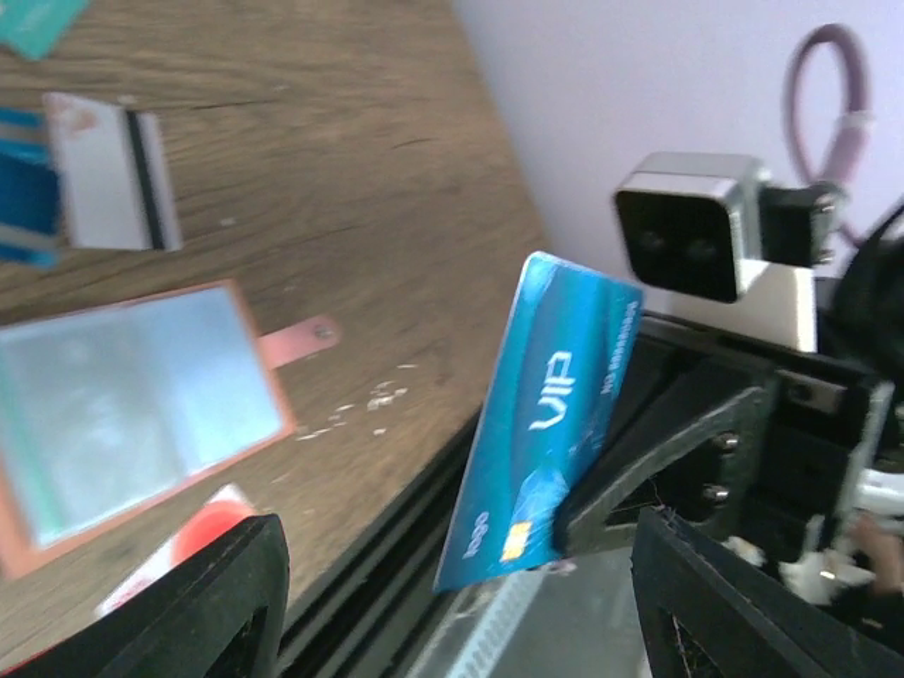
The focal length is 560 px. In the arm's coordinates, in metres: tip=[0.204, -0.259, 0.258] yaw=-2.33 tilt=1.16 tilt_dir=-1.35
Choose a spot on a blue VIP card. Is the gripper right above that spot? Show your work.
Blue VIP card: pixel (575, 317)
Going straight down, the gripper lands at: (9, 577)
Offset right in the picture ~ 0.035 m
Offset up in the picture ~ 0.056 m
Picture right, in the arm's axes = (cos(yaw), sin(yaw)) = (cos(-2.33), sin(-2.33)) = (-0.688, -0.725)
Picture up, in the arm's axes = (-sin(yaw), cos(yaw)) = (0.725, -0.688)
Move = offset right * picture right + offset up * picture up = 0.035 * (-0.688, -0.725) + 0.056 * (0.725, -0.688) = (0.017, -0.064) m
New position = tip + move = (0.204, -0.259) + (0.017, -0.064) = (0.221, -0.323) m
Distance to move = sqrt(0.017**2 + (-0.064)**2) = 0.066 m
Lined up (within 0.02 m)? 0.066 >= 0.02, so no
